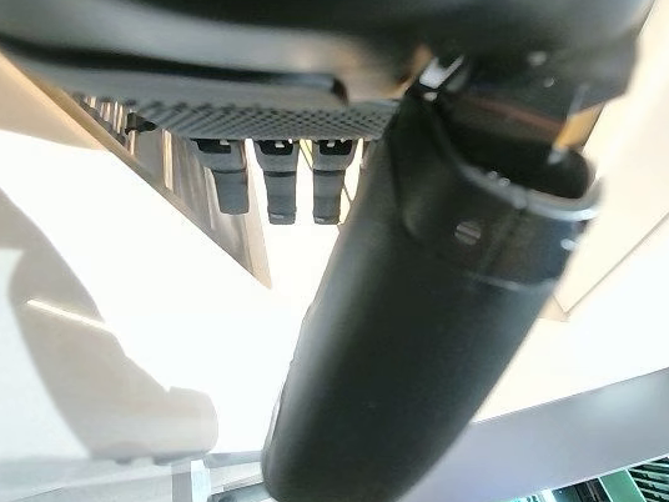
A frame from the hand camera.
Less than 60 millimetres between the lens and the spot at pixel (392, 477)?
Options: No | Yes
No

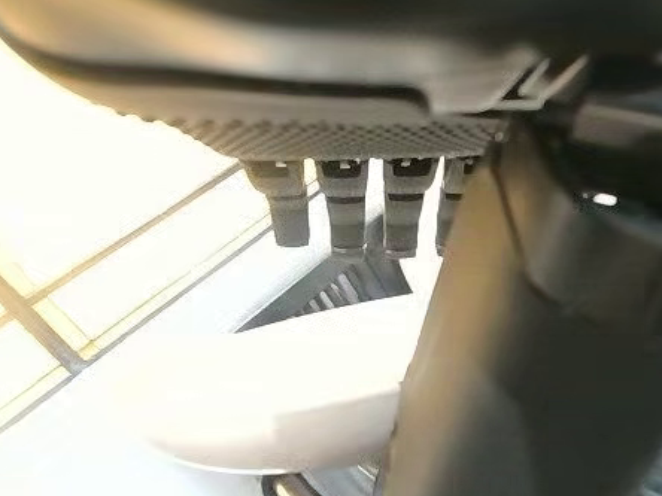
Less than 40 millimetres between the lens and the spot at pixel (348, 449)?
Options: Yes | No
No

